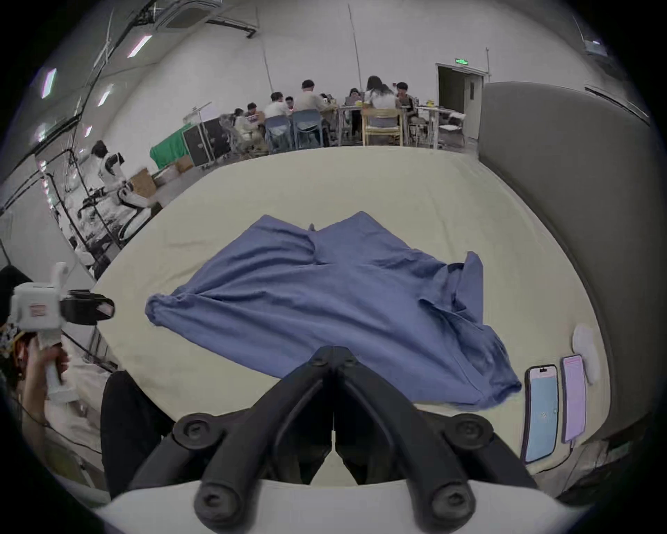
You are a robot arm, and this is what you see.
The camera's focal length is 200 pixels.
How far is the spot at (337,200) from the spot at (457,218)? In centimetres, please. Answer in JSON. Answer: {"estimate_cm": 35.9}
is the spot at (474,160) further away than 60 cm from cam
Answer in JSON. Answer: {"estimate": true}
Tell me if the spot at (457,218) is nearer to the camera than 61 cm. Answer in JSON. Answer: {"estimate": true}
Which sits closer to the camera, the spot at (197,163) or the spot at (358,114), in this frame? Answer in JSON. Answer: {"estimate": "spot at (358,114)"}
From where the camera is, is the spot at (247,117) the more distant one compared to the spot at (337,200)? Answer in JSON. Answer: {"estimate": true}
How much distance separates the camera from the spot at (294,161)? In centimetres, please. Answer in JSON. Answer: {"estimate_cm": 103.3}
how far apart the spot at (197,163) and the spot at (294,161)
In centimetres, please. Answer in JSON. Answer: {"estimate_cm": 512.9}
